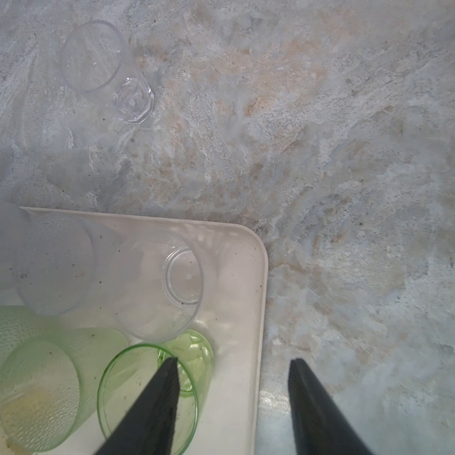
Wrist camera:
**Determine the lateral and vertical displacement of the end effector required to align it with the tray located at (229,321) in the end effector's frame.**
3mm to the left; 99mm down

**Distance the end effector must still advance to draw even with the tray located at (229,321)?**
120mm

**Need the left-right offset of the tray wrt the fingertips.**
3mm to the left

